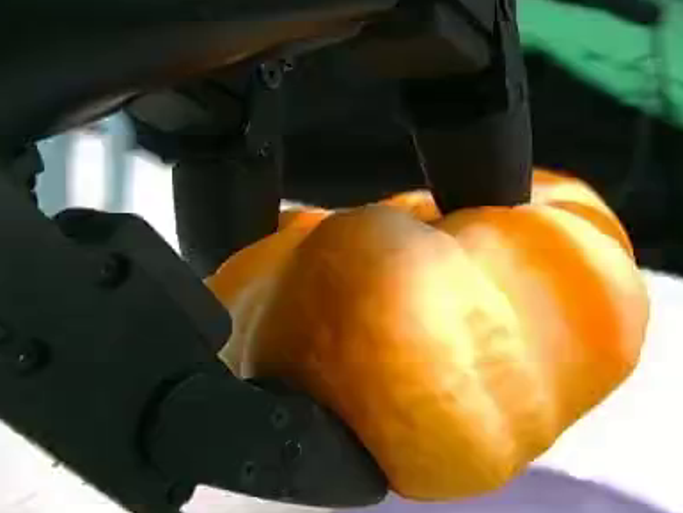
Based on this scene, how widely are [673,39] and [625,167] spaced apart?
254 mm

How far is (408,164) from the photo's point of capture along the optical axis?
1.975ft

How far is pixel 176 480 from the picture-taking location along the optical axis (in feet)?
0.306

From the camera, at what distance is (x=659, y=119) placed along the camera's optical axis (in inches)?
23.02

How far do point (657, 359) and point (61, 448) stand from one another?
0.369 metres

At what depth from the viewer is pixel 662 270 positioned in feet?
2.107

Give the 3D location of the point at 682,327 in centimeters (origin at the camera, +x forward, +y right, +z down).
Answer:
(41.8, 21.1, 4.5)

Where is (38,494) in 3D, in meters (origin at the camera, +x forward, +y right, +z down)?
(0.249, -0.099, 0.078)

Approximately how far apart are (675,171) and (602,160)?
68 millimetres

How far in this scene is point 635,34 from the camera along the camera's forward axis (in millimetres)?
735

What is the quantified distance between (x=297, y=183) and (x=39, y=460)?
0.377 m

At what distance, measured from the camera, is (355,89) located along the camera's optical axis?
0.573 meters

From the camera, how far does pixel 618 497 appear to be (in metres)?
0.252

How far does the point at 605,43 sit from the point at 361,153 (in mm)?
277

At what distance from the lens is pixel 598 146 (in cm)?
60.1

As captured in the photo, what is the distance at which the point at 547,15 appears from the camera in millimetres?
714

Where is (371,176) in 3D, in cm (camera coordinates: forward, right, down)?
(60.6, 2.7, -7.0)
